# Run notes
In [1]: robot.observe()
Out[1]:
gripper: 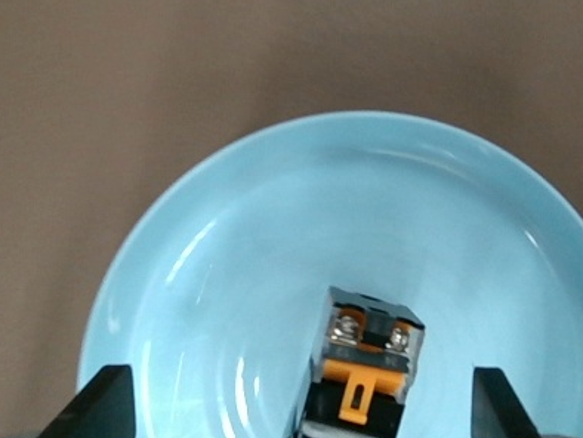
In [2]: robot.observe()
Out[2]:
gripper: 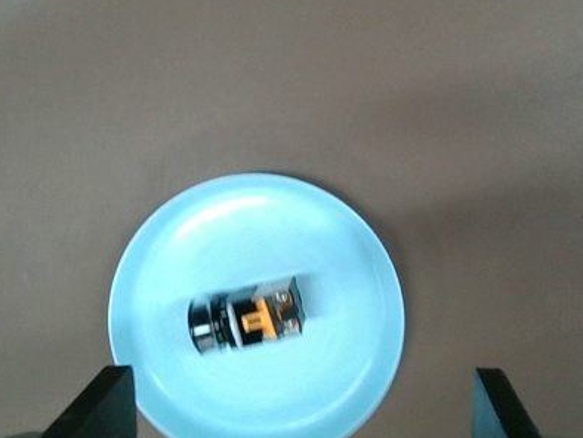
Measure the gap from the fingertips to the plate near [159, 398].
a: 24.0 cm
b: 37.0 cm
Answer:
a
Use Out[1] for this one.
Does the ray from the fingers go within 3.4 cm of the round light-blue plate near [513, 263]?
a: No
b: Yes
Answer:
a
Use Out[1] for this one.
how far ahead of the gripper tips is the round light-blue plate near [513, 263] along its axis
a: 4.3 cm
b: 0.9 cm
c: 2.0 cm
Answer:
a
